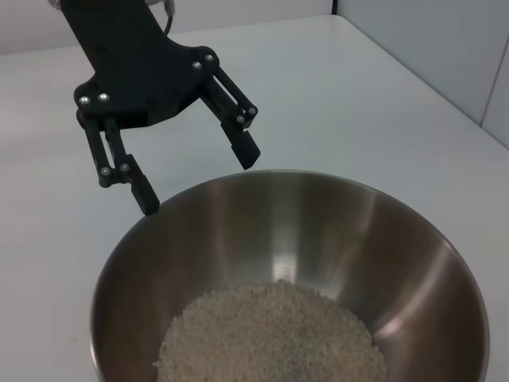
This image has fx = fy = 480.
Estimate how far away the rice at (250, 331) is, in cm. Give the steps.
Actual size: about 14.5 cm
Edge pixels: (167, 331), (368, 331)
Size in the image = 368 - 167 = 201 px
Distance = focal length * actual size / size in the image = 480 * 14.5 / 201 = 34.6 cm
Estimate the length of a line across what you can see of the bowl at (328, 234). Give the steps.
Actual size: about 22.7 cm
Edge pixels: (100, 276), (472, 276)
Size in the image = 472 - 100 = 372 px
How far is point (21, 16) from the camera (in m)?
0.712
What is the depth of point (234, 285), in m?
0.383
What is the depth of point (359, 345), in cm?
34.3
